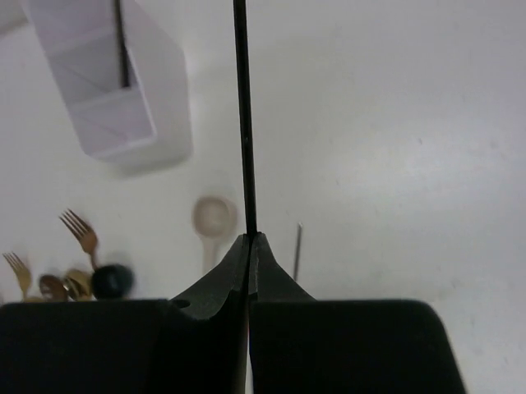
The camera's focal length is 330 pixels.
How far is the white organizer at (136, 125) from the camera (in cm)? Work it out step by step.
Actual size ≈ 13.9 cm
Edge pixels: (62, 96), (178, 48)
Size in the image = √((178 - 62)² + (96 - 48)²) = 126 px
Depth = focal length × actual size / size in the image = 330 × 13.9 / 126 = 36.4 cm
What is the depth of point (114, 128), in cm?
37.7
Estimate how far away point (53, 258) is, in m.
0.433
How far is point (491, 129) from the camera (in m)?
0.292
